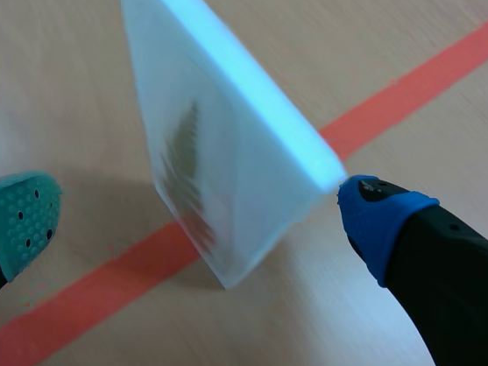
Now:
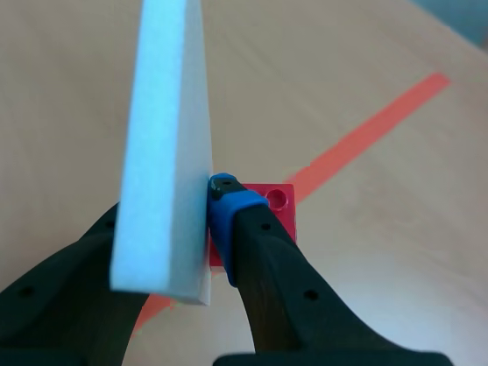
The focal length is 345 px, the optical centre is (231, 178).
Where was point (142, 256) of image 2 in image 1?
moved
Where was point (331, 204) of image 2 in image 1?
[460, 111]
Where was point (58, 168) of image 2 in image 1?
[109, 57]
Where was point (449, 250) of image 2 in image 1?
out of view
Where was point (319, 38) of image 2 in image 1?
out of view
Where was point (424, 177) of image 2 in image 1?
out of view
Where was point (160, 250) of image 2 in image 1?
moved
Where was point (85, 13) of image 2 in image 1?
out of view
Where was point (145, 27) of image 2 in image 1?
moved
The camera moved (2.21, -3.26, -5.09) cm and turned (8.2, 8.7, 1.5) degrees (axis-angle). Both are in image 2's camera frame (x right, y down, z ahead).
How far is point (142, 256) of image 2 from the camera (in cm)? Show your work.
Match in image 1: it moved, so can't triangulate
Depth ≈ 6.0 cm
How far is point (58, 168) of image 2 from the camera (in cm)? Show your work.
Match in image 1: (109, 57)
Lens distortion: small
With the camera's turn undone = (109, 57) rotated by (-8.2, -8.7, -1.5) degrees = (50, 108)
Parallax in y = 108 - 168 = -60 px
Pixels from centre = 108 - 178 = -70 px
Depth = (focal length * move down - pixels from centre * move ahead) / parallax = (345 * (-3.26) - (-70) * (-5.09)) / (-60) = (-1124.7 - 356.3) / (-60) = -1481 / (-60) = 24.7 cm
